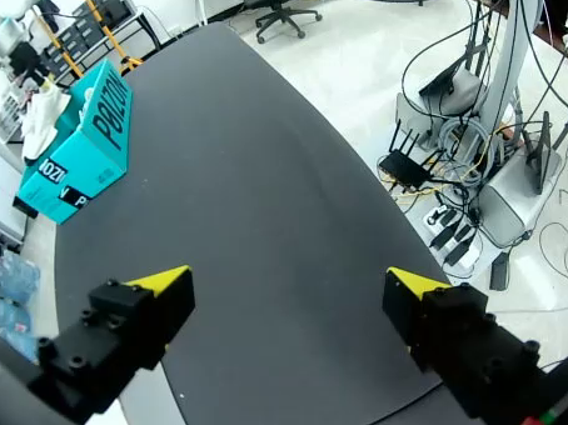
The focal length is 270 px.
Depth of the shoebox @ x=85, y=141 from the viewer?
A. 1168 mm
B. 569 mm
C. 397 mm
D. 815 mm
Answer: C. 397 mm
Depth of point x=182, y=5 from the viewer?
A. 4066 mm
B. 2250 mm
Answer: B. 2250 mm
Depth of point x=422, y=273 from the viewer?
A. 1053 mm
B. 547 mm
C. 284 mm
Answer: C. 284 mm
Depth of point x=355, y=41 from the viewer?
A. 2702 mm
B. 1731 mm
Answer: B. 1731 mm
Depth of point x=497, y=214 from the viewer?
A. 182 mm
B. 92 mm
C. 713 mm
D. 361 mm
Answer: C. 713 mm
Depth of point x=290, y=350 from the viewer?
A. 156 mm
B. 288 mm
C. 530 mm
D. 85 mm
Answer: B. 288 mm
